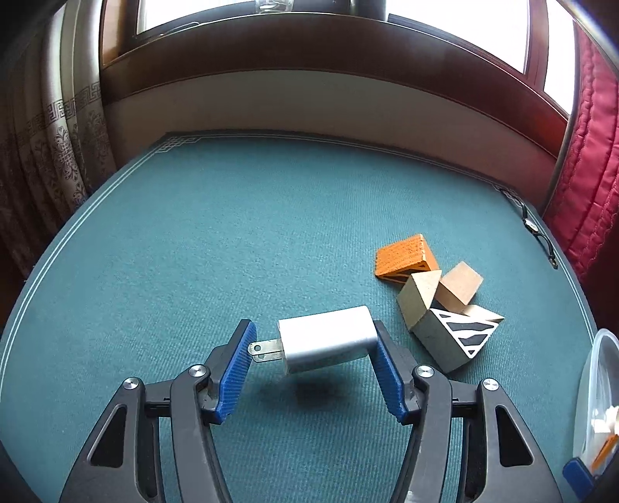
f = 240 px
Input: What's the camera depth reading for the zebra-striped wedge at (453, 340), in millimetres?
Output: It's 112 millimetres away.
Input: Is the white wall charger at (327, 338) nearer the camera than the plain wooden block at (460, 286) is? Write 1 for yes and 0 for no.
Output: 1
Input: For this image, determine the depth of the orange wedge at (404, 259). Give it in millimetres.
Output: I'd say 163 millimetres.
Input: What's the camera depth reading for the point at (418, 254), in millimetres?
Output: Estimated at 156 millimetres.
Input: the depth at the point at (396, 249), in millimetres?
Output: 176 millimetres or so.
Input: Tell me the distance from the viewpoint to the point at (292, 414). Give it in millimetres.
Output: 108 millimetres or so.
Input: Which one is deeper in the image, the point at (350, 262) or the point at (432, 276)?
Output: The more distant is the point at (350, 262).
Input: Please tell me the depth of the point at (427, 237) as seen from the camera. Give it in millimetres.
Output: Somewhere near 212 millimetres.
